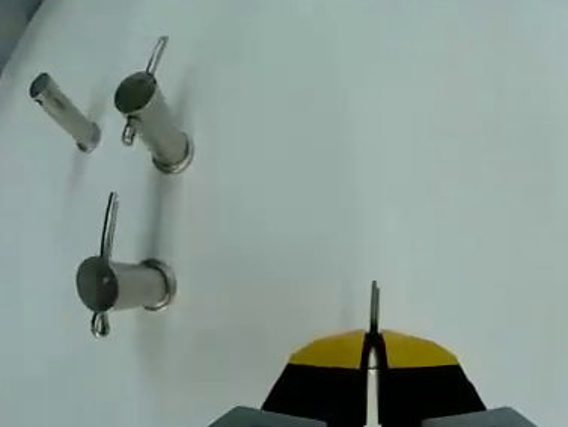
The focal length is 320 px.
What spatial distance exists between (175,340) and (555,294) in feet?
0.827

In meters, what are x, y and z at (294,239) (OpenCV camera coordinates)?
(0.005, 0.013, 0.167)

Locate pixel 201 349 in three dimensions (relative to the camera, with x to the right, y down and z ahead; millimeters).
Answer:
(-46, 70, 153)

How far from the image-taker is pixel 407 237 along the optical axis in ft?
0.559

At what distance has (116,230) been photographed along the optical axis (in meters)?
0.163

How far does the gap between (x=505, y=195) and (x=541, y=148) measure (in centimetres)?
6.8

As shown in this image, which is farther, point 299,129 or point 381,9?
point 381,9

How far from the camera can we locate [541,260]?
17.2cm

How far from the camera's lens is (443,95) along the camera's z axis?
0.631 ft

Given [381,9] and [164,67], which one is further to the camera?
[381,9]

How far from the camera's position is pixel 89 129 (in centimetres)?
16.4

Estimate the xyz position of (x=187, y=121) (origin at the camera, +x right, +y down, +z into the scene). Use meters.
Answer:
(-0.058, -0.052, 0.178)

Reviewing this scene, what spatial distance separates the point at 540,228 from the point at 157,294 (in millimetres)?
247

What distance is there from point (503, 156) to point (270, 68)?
0.570 ft

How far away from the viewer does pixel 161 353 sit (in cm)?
15.1

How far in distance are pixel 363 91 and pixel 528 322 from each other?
0.194 metres

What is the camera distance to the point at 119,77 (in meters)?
0.182

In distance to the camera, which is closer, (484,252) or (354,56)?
(484,252)

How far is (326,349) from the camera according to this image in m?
0.097

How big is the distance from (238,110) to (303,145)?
4.4 cm

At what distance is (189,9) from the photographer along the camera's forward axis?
196 millimetres
